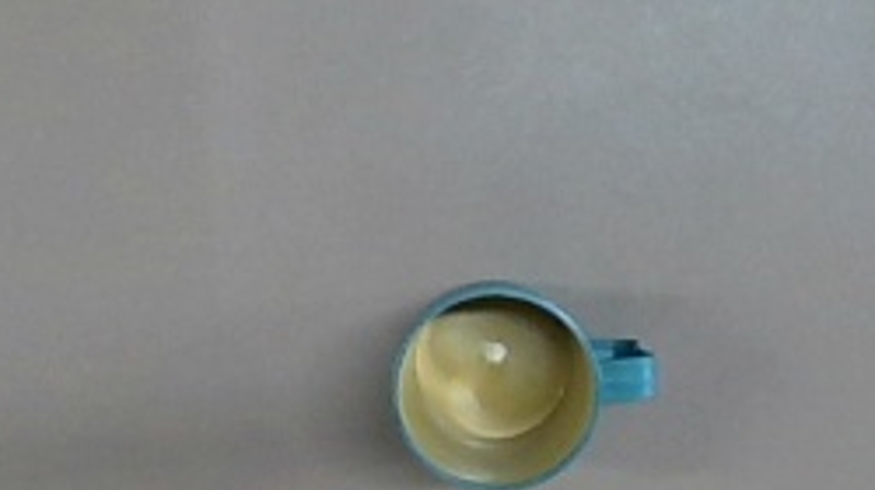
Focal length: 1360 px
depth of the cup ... 0.620 m
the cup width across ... 0.096 m
